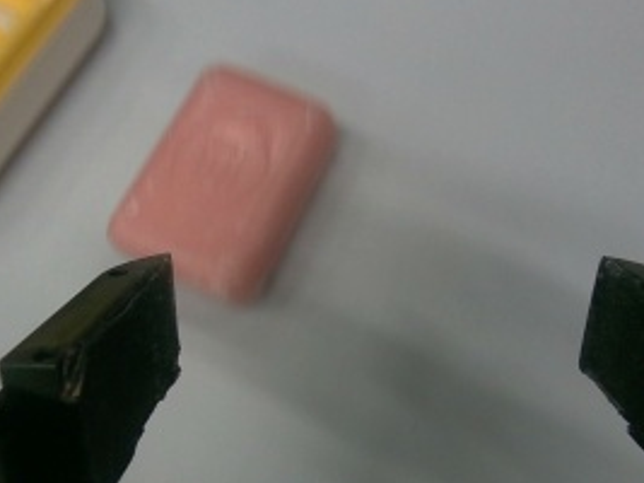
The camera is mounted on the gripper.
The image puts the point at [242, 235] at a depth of 0.166 metres.
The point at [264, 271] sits 0.170 metres from the camera.
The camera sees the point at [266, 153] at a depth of 0.175 metres.
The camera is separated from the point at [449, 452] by 0.169 metres.
